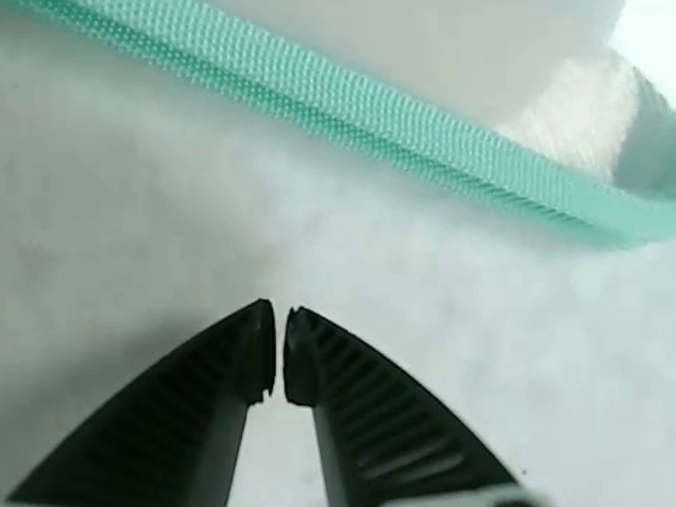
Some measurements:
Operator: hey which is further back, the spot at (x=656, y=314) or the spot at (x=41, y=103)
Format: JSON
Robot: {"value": "spot at (x=656, y=314)"}
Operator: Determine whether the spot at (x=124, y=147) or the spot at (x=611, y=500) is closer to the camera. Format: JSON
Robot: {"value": "spot at (x=124, y=147)"}
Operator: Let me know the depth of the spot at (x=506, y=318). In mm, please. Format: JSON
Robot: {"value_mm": 168}
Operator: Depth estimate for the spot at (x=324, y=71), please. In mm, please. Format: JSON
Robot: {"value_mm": 152}
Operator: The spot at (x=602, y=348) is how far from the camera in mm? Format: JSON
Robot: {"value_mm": 174}
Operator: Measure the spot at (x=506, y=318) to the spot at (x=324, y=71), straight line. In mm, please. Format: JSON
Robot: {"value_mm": 79}
